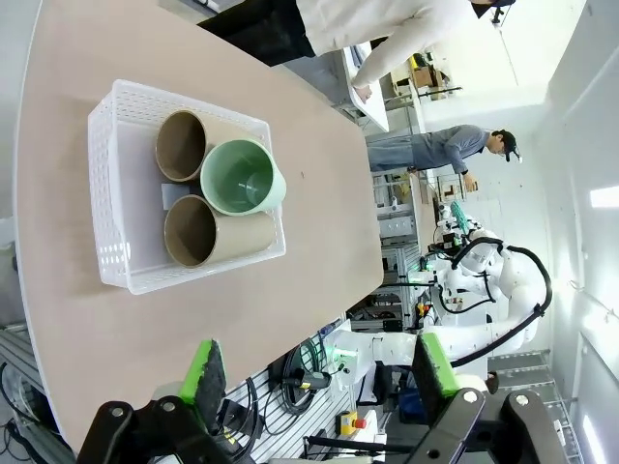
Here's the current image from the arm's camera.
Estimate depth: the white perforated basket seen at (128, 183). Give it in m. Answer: I'd estimate 0.374 meters.
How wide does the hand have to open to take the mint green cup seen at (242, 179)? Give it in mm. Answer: About 89 millimeters across.
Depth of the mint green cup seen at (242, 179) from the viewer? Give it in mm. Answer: 415 millimeters, roughly.
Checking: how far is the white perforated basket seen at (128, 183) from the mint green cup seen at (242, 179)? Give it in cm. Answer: About 14.0 centimeters apart.
